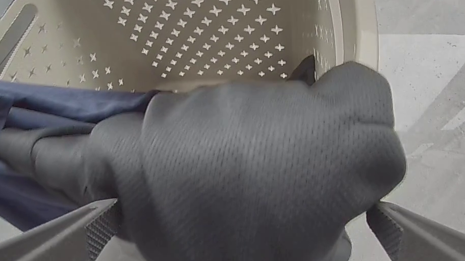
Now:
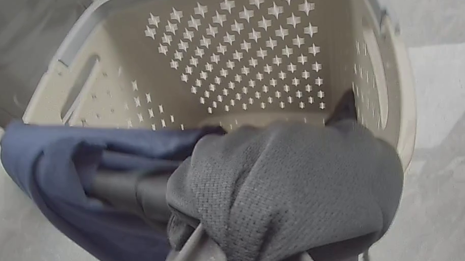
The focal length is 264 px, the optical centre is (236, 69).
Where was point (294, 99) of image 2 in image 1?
[253, 66]
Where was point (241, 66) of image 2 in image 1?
[194, 24]
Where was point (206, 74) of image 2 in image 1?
[156, 32]
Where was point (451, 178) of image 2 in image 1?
[418, 164]
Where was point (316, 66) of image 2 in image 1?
[276, 28]
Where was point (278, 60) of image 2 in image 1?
[233, 18]
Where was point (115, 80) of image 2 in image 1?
[55, 35]
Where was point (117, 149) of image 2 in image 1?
[31, 106]
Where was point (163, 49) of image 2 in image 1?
[109, 2]
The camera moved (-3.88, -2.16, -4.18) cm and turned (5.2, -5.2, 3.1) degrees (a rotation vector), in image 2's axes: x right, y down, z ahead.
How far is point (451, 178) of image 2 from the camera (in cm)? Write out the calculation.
Same point in image 1: (418, 164)
Lens distortion: too large to triangulate
Estimated depth ≈ 36.0 cm
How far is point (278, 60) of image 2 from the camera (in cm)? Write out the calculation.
Same point in image 1: (233, 18)
Lens distortion: small
With the camera's turn undone = (233, 18) rotated by (-5.2, 5.2, -3.1) degrees = (255, 42)
Parallax in x = 255 − 278 = -23 px
Pixels from centre = 255 − 236 = 19 px
Depth = (focal length × move right − pixels from centre × move ahead) ÷ parallax = (264 × (-3.88) − 19 × (-4.18)) ÷ (-23) = (-1024.32 − (-79.42)) ÷ (-23) = -944.9 ÷ (-23) = 41.1 cm
